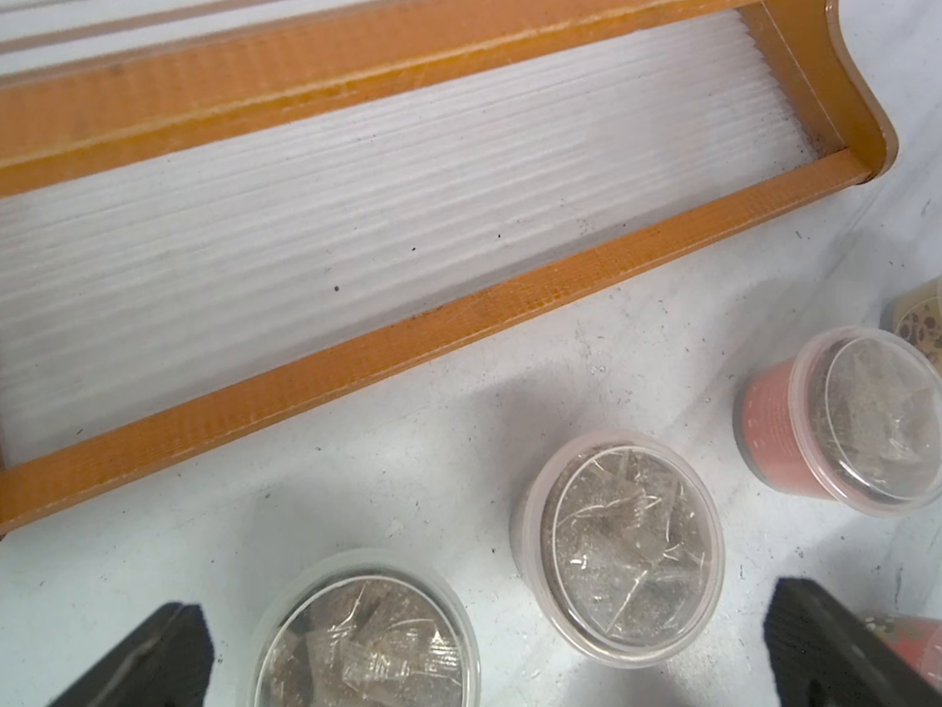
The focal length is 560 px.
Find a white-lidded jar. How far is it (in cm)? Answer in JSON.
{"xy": [618, 552], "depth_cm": 21.1}
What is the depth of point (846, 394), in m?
0.250
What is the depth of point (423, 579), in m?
0.197
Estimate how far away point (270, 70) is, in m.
0.127
